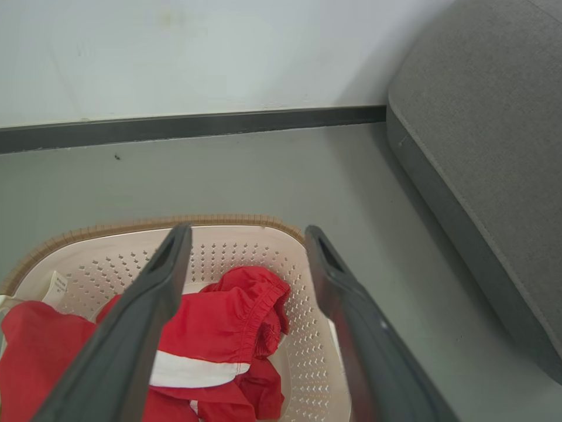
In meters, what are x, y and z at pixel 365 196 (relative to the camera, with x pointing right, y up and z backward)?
(0.161, 0.028, -0.568)

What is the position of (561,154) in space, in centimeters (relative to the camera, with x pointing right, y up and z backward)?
(31.3, 6.3, -33.9)

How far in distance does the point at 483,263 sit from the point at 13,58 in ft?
2.341

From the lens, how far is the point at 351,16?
45.8cm

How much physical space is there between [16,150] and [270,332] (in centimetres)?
50.2

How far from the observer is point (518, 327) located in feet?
1.360

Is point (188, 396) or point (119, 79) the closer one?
point (188, 396)

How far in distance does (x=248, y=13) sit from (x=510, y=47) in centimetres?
33.6

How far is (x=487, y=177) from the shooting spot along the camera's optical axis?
41.2cm

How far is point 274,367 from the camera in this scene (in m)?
0.339

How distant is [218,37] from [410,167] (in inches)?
15.75

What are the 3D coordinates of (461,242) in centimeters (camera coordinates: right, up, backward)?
(28.8, -5.2, -48.1)

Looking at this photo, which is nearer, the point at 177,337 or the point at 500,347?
the point at 177,337

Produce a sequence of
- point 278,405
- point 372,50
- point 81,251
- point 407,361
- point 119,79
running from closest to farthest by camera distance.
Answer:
point 407,361, point 81,251, point 278,405, point 119,79, point 372,50

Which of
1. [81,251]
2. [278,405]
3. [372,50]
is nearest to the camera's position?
[81,251]

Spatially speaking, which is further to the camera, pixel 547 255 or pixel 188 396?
pixel 547 255

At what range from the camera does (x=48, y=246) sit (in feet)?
0.746

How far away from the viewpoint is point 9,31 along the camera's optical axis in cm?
29.9

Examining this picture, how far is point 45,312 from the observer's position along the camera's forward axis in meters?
0.218

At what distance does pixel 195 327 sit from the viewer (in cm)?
29.1

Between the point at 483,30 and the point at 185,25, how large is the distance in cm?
39.6

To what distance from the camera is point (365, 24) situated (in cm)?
47.7

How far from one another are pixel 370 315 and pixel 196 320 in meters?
0.261
